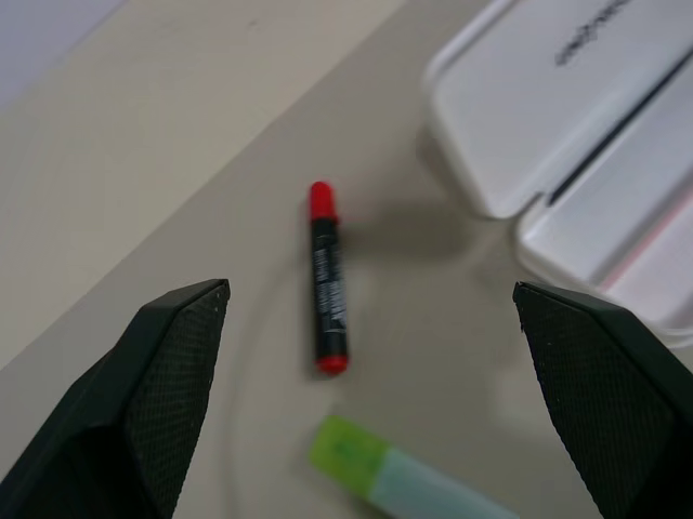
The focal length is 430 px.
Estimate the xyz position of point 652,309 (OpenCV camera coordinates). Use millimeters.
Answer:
(134, 21, 185)

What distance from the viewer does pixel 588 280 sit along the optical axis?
0.20m

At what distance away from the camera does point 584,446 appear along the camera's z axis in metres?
0.07

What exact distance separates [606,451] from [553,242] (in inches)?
6.37

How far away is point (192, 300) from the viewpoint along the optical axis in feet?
0.27

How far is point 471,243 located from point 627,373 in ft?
0.56

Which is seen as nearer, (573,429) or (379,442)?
(573,429)

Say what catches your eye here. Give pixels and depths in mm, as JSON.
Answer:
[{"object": "red marker", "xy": [328, 278], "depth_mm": 248}]

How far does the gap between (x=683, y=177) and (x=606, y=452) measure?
192mm

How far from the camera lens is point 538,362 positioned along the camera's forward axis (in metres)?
0.09

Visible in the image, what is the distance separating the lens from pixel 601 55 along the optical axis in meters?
0.18

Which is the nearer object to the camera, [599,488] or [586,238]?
[599,488]

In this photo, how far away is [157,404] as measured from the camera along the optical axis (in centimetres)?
6.5

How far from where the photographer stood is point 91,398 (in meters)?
0.06

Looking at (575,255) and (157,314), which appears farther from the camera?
(575,255)

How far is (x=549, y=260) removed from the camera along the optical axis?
211mm

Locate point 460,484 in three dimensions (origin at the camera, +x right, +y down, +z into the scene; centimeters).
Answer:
(4.9, 9.6, 18.1)
